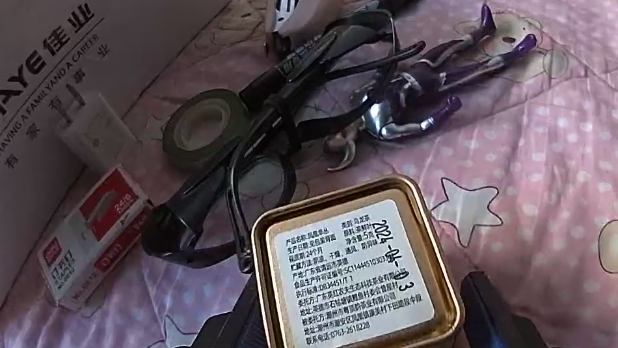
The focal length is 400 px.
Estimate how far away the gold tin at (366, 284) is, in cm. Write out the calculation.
Actual size ≈ 4.6 cm
Endpoints: (263, 314), (443, 262)
Size in the image = √((443 − 263)² + (314 − 262)²) = 187 px
Distance = focal length × actual size ÷ size in the image = 400 × 4.6 ÷ 187 = 9.8 cm
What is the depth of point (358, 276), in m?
0.095
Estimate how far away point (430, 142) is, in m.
0.172
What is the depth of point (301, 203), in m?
0.109
